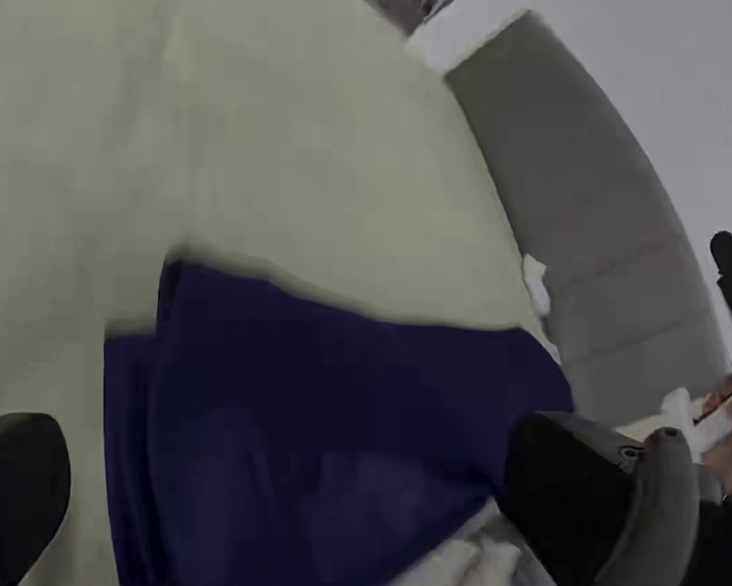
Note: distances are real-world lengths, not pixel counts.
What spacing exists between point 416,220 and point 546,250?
21.08 inches

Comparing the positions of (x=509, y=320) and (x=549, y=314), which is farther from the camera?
(x=549, y=314)

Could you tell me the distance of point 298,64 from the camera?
375 millimetres

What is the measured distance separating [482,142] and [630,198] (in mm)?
436

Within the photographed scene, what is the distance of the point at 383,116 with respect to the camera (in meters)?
0.502

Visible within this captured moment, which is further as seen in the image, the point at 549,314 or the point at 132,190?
the point at 549,314

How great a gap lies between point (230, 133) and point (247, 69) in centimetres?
9.3

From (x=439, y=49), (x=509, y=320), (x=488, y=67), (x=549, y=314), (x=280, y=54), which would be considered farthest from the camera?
(x=439, y=49)

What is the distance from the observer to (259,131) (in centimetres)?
28.3

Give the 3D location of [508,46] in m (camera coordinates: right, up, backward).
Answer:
(0.463, 0.705, -0.961)

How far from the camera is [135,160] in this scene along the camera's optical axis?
190mm

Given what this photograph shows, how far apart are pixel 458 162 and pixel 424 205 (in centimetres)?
29.5

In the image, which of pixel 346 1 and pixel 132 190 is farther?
pixel 346 1

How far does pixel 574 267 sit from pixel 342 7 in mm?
734

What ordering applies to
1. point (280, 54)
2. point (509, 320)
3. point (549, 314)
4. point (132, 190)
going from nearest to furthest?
point (132, 190)
point (280, 54)
point (509, 320)
point (549, 314)

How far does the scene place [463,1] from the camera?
1.262 m

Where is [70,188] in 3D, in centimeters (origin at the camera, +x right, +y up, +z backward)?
(-15.2, 5.1, -15.5)

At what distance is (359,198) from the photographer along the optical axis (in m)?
0.365

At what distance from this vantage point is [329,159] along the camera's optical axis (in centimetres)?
34.9

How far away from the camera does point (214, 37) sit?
281 mm

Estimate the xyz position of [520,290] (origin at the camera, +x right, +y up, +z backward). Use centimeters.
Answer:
(31.1, -0.3, -74.8)

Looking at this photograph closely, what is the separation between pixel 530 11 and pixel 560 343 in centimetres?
94.7

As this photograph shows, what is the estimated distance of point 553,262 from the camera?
2.729 ft
